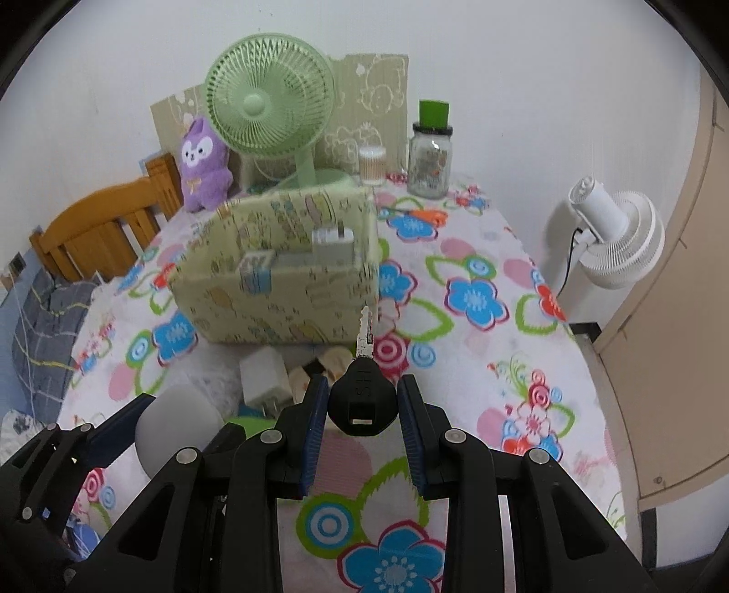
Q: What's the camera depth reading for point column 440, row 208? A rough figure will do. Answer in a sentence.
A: Point column 440, row 208 lies at roughly 477 millimeters from the camera.
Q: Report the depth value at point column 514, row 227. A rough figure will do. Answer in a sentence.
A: From the viewpoint of this photo, point column 514, row 227 is 700 millimeters away.
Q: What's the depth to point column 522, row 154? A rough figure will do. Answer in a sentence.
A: As far as I can tell, point column 522, row 154 is 536 millimeters from the camera.
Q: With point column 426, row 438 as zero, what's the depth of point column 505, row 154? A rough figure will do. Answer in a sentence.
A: Taking point column 426, row 438 as the reference, point column 505, row 154 is farther away by 465 millimeters.
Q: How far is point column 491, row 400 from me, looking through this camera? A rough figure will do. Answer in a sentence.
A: Point column 491, row 400 appears at a camera distance of 239 millimeters.
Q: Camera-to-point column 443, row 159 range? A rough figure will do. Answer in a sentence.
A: Point column 443, row 159 is at a depth of 436 millimeters.
